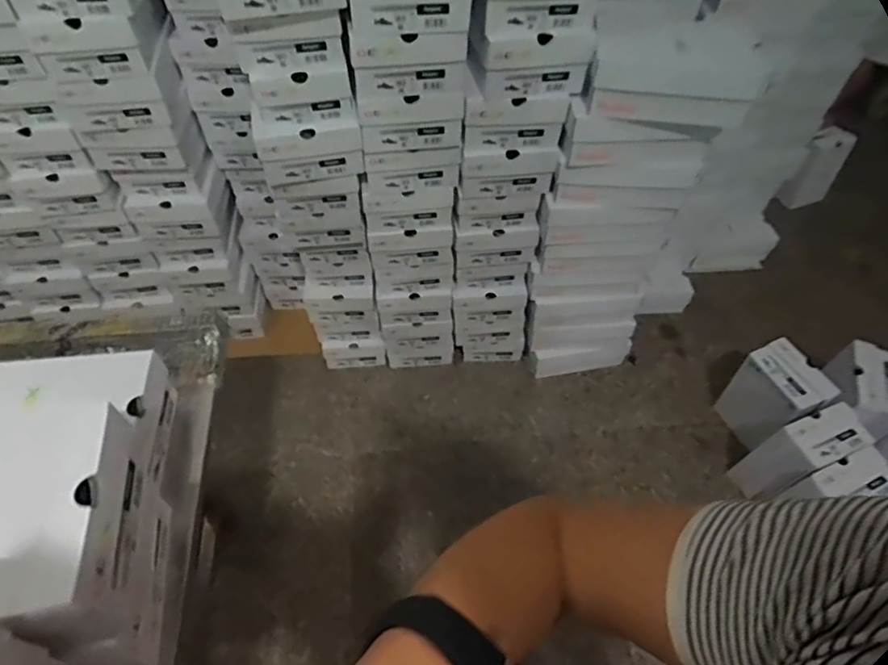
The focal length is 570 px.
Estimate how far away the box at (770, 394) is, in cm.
140.4
